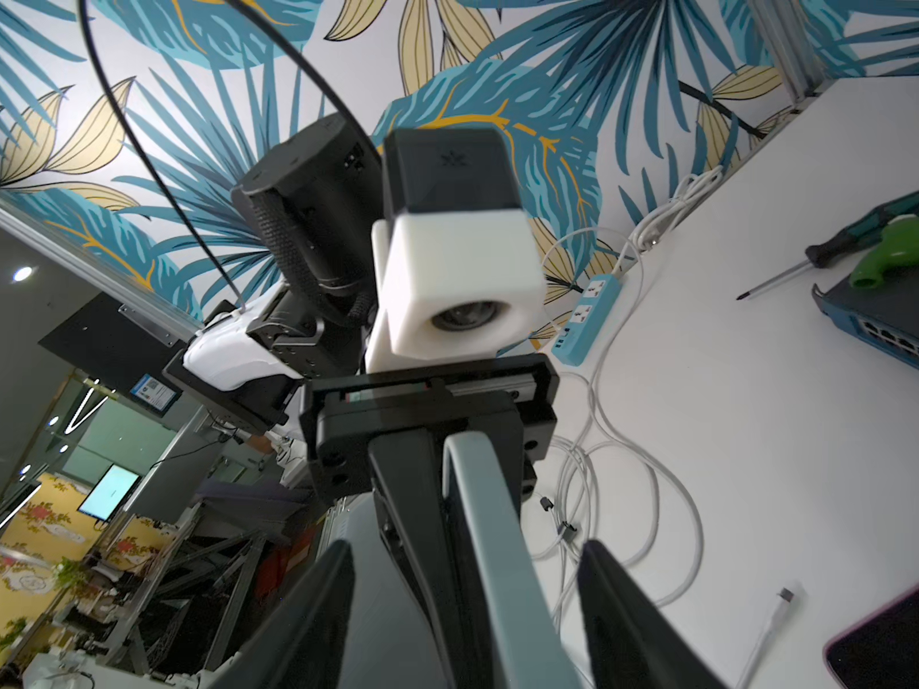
Robot self-check: advance 50 cm in gripper direction; still short of the green fitting?
Nope
how much to move the arm left or right and up or down so it lines up with the green fitting
(in cm) No need to be exact.
Right by 37 cm; up by 1 cm
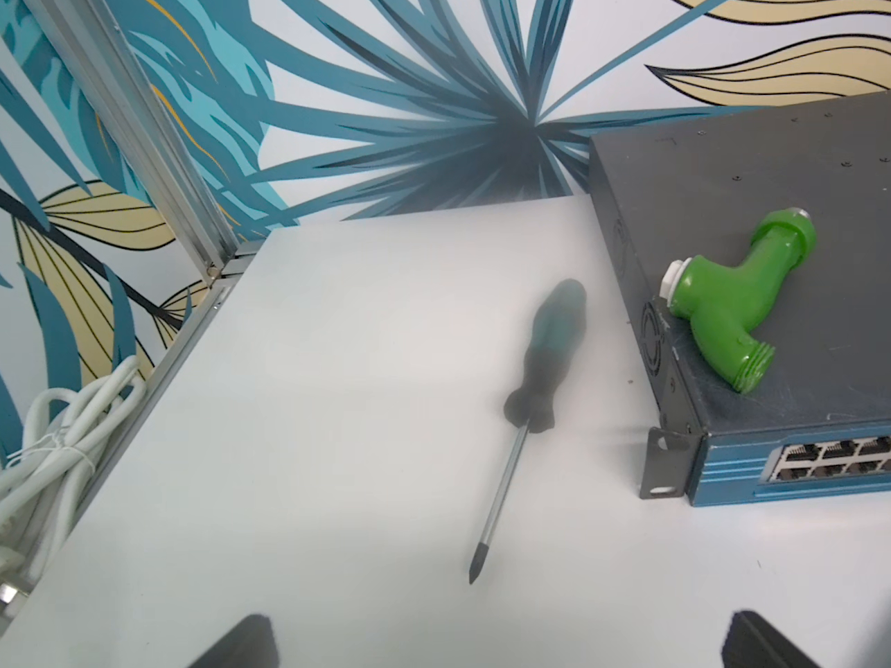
Robot self-check: advance 30 cm in gripper direction; still short of the green fitting?
Nope
how much to move the arm left or right and up or down so it lines up with the green fitting
(in cm) No need to be exact.
Right by 9 cm; up by 2 cm
